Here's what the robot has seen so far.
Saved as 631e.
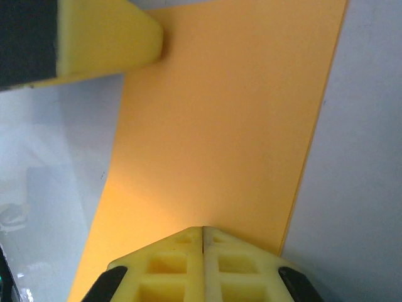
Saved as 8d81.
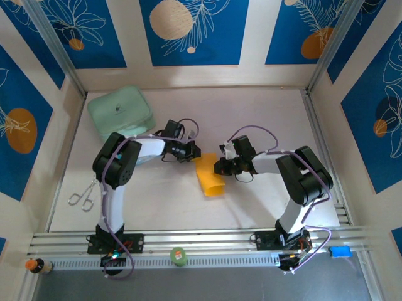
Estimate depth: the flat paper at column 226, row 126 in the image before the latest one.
Close to 8.9 cm.
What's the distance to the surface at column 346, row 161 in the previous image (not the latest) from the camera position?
Estimated at 6.4 cm.
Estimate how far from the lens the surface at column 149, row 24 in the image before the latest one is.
Its depth is about 9.3 cm.
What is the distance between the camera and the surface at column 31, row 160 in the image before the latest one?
The camera is 24.1 cm from the surface at column 31, row 160 in the image before the latest one.
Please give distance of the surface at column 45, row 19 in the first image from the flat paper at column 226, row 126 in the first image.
roughly 6.7 cm
